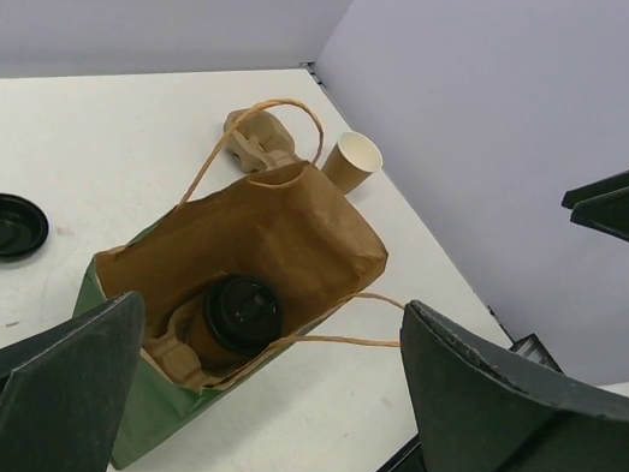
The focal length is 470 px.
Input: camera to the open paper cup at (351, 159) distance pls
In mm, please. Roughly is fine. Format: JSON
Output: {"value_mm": 787}
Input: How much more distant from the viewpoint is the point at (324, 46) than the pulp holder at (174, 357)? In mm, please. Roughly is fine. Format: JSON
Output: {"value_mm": 576}
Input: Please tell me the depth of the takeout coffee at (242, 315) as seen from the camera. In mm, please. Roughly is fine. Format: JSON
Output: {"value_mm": 466}
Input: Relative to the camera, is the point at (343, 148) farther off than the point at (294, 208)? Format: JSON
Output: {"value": true}
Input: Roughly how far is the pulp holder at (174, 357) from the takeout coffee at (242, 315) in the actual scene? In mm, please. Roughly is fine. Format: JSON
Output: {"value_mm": 93}
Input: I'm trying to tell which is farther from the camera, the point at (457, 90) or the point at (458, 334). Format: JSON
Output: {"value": "point at (457, 90)"}
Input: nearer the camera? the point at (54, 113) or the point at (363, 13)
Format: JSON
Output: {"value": "point at (54, 113)"}
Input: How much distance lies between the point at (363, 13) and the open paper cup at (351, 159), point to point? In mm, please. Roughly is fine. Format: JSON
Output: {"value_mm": 386}
